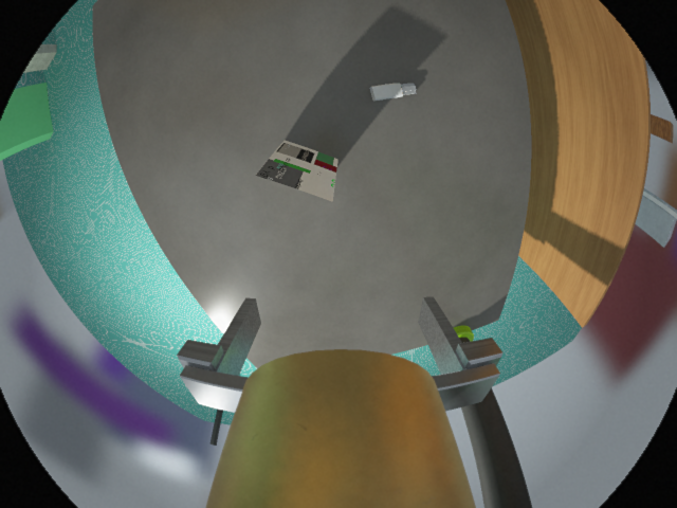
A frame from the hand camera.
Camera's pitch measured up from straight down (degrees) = 33°
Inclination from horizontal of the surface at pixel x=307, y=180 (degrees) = 77°
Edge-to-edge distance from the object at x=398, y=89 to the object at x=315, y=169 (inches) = 2.8 inches
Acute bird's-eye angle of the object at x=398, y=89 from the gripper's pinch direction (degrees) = 14°
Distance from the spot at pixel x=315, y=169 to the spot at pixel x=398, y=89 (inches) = 4.5 inches
